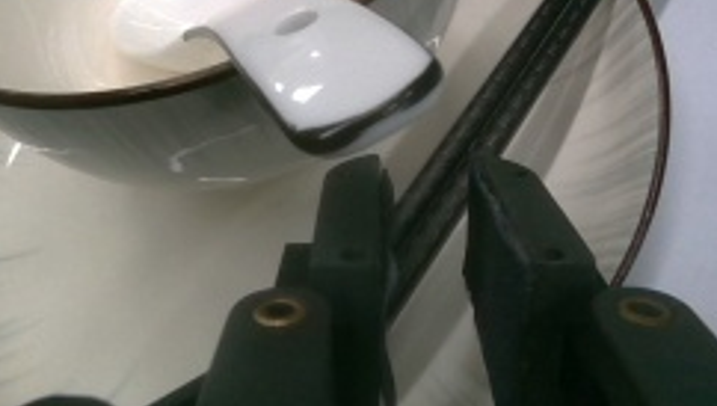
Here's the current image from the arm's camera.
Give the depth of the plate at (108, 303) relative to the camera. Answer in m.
0.154 m.

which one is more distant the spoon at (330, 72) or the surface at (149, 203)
The surface at (149, 203).

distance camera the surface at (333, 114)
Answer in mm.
65 mm.

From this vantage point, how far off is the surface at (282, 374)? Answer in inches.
2.4 in.

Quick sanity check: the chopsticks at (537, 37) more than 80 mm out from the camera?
Yes.

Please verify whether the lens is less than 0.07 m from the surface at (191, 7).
No.

